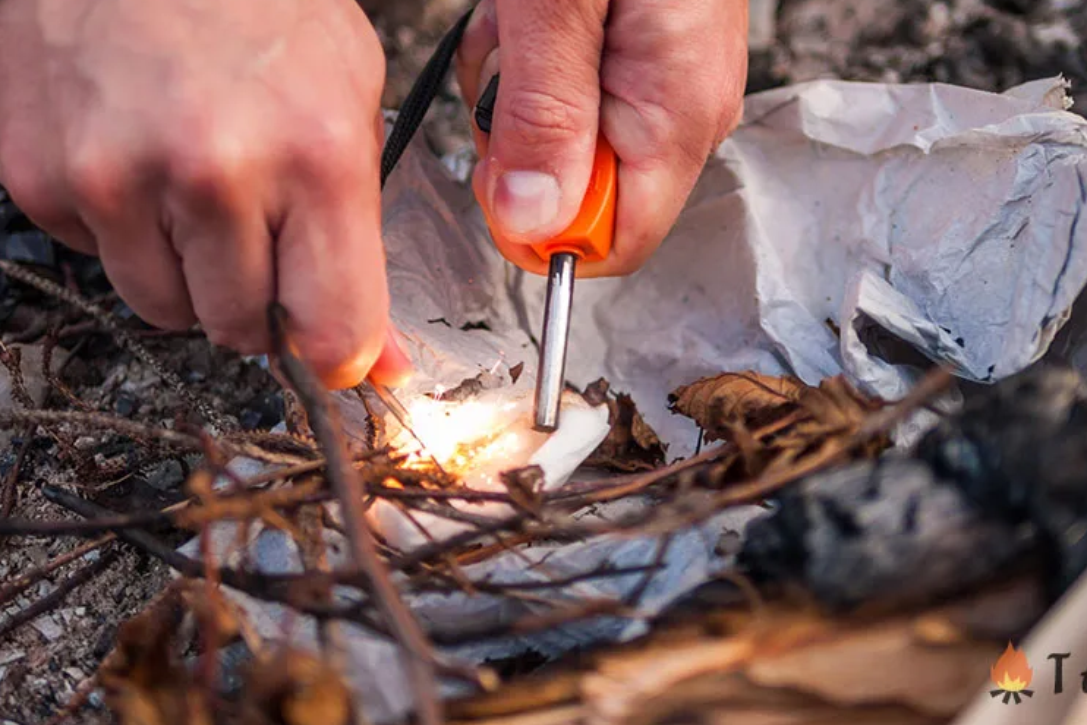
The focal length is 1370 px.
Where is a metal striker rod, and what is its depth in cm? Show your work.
Pixel: (554, 340)
Edges: (545, 429), (564, 252)
Size in the image = √((564 − 545)² + (429 − 252)²) = 178 px
Real size ≈ 4.5 cm
Depth = focal length × real size ÷ size in the image = 1370 × 4.5 ÷ 178 = 34.6 cm
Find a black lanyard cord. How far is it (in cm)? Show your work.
Pixel: (421, 97)
Edges: (380, 186), (472, 8)
Size in the image = √((472 − 380)² + (186 − 8)²) = 200 px
Real size ≈ 5.5 cm
Depth = focal length × real size ÷ size in the image = 1370 × 5.5 ÷ 200 = 37.7 cm
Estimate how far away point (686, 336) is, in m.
0.39
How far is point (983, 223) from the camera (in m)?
0.35
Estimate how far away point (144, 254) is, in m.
0.29
